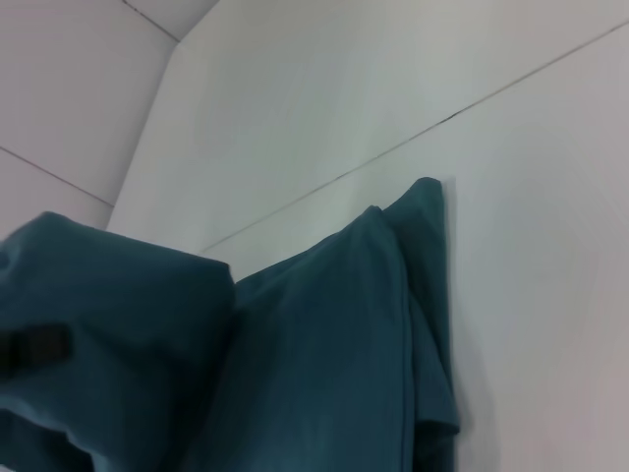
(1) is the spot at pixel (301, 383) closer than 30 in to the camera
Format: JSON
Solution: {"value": true}
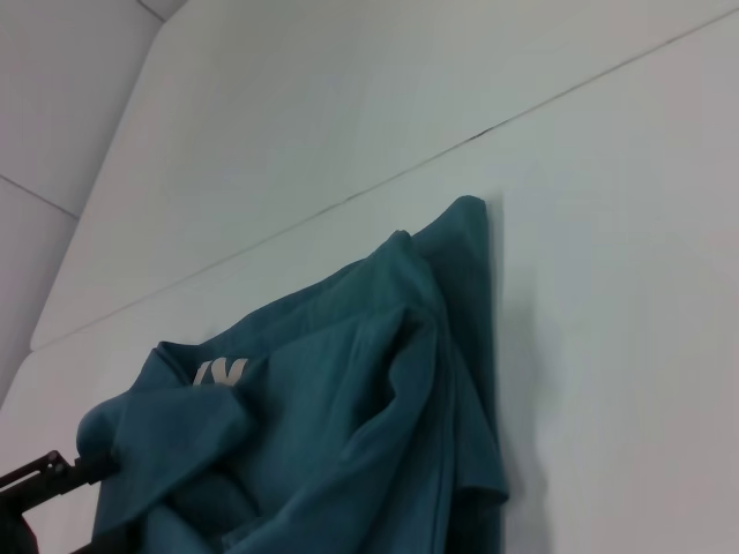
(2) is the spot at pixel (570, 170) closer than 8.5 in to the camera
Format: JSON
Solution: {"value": false}
